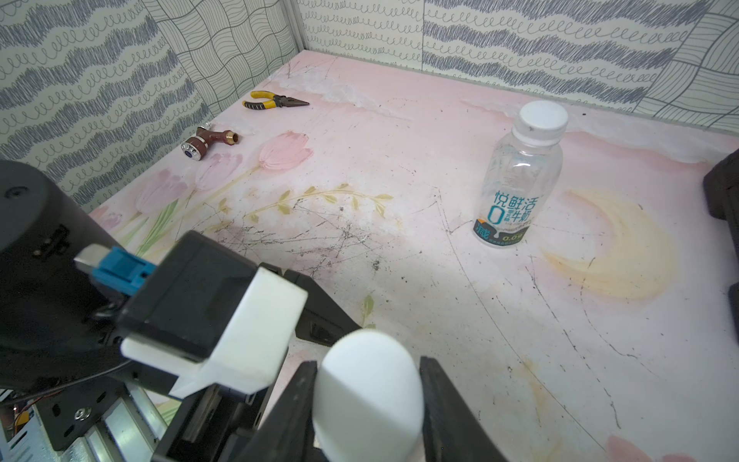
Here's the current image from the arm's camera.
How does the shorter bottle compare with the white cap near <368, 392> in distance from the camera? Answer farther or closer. farther
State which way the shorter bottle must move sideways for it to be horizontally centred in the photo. left
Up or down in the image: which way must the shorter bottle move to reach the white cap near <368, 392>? down
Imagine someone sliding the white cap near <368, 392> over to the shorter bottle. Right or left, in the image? right
